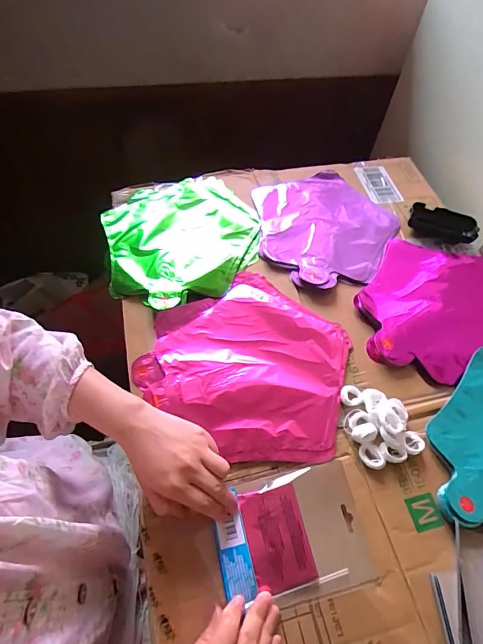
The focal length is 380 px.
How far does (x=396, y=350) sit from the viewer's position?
1.634 feet

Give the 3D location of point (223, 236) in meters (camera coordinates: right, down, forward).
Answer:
(-0.029, -0.138, 0.605)

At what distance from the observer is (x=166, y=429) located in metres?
0.39

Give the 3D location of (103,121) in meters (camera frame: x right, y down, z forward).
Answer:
(-0.404, -0.587, 1.101)

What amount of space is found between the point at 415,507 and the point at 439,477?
4.8 centimetres

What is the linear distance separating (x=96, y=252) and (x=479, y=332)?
1.12 meters

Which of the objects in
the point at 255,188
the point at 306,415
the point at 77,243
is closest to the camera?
the point at 306,415

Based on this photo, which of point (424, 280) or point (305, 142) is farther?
point (305, 142)

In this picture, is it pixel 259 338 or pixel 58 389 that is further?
pixel 259 338

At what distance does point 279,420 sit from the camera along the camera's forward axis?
447 mm

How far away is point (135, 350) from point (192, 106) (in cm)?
72.5

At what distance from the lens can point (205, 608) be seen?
14.31 inches

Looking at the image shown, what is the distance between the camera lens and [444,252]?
2.040 feet

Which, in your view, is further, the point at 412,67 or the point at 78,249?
the point at 78,249

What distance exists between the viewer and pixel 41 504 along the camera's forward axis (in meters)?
0.32

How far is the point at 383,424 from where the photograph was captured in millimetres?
435

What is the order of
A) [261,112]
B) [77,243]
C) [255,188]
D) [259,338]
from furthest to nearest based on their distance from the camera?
[77,243]
[261,112]
[255,188]
[259,338]

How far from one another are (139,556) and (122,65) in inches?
38.38

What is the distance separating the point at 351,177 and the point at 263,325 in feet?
1.27

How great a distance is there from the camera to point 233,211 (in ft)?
2.08

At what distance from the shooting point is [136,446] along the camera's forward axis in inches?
15.04

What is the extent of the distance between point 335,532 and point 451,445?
17.2 centimetres

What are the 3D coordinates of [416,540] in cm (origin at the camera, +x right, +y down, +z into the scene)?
(18.4, 23.0, 39.5)
